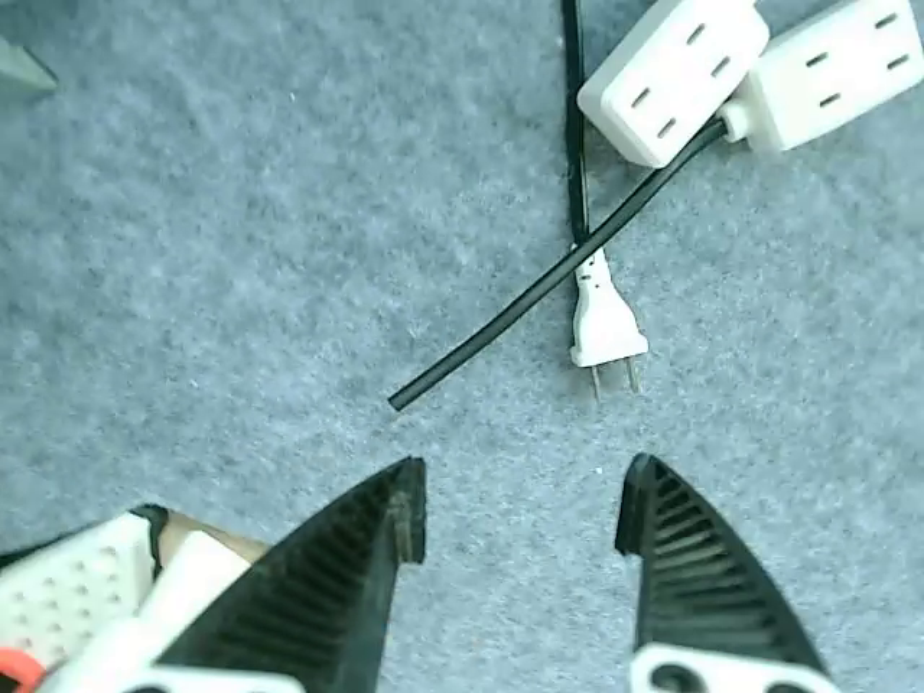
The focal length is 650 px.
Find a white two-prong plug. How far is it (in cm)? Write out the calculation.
Location: (608, 335)
Edge pixels: (574, 341), (631, 313)
Size in pixels = √((631 − 574)² + (341 − 313)²) = 64 px
Physical size ≈ 2.0 cm
Depth = focal length × physical size ÷ size in pixels = 650 × 2.0 ÷ 64 = 20.3 cm
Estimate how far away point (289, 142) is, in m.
0.189
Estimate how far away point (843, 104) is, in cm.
18.1
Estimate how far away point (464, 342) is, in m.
0.205
